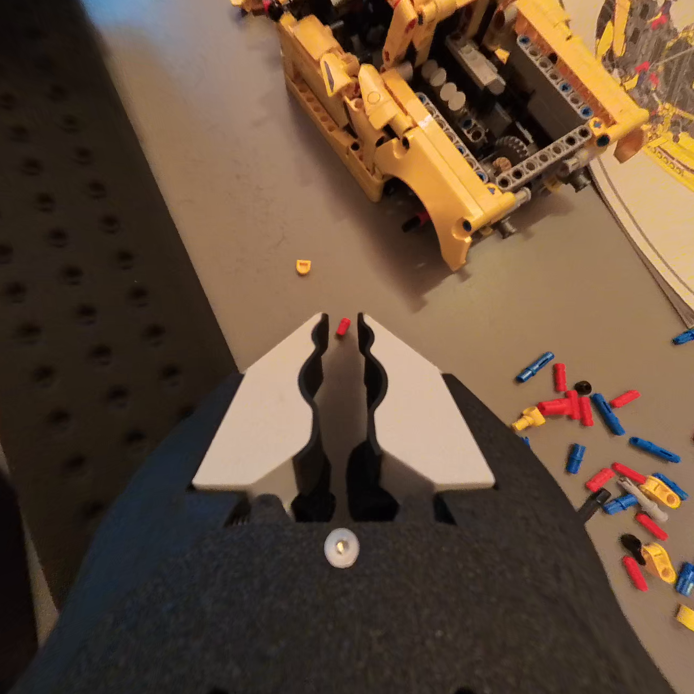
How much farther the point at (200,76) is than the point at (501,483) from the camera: 12.4 centimeters.
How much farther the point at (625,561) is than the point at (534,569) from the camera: 9.8 centimeters.
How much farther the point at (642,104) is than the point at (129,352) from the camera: 4.4 centimeters.
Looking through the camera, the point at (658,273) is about 17.4 centimeters away.
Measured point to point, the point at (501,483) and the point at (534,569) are 1.6 centimeters apart.
